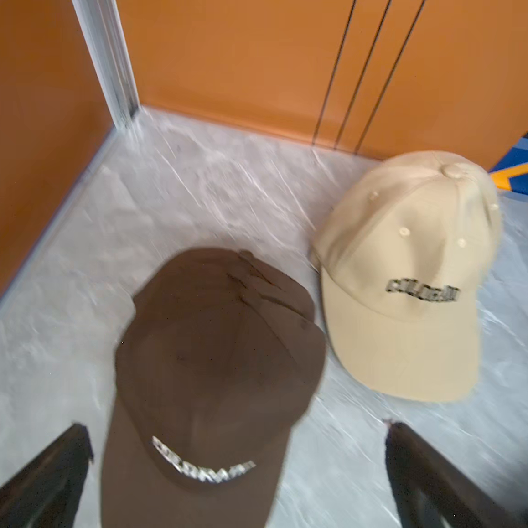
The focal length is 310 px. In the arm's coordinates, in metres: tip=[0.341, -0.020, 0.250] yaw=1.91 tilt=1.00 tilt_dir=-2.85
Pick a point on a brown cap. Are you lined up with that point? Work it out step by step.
Brown cap: at (220, 353)
Going straight down, the gripper lands at: (226, 449)
Gap right in the image ≈ -0.006 m
Gap up in the image ≈ 0.054 m
Image right, in the arm's axes = (cos(yaw), sin(yaw)) = (cos(1.91), sin(1.91)) = (-0.333, 0.943)
Image up, in the arm's axes = (-sin(yaw), cos(yaw)) = (-0.943, -0.333)
Move = gap right × image right + gap up × image up = -0.006 × (-0.333, 0.943) + 0.054 × (-0.943, -0.333) = (-0.049, -0.024) m
New position = tip + move = (0.341, -0.020) + (-0.049, -0.024) = (0.292, -0.044) m
Length of the move = √((-0.049)² + (-0.024)²) = 0.055 m
Lined up (within 0.02 m)? 0.055 ≥ 0.02, so no
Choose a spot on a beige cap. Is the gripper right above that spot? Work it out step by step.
Beige cap: at (406, 244)
Going straight down, the gripper lands at: (226, 449)
Gap right in the image ≈ 0.173 m
Gap up in the image ≈ 0.165 m
Image right, in the arm's axes = (cos(yaw), sin(yaw)) = (cos(1.91), sin(1.91)) = (-0.333, 0.943)
Image up, in the arm's axes = (-sin(yaw), cos(yaw)) = (-0.943, -0.333)
Move = gap right × image right + gap up × image up = 0.173 × (-0.333, 0.943) + 0.165 × (-0.943, -0.333) = (-0.213, 0.108) m
New position = tip + move = (0.341, -0.020) + (-0.213, 0.108) = (0.128, 0.088) m
Length of the move = √((-0.213)² + 0.108²) = 0.239 m
Lined up (within 0.02 m)? 0.239 ≥ 0.02, so no
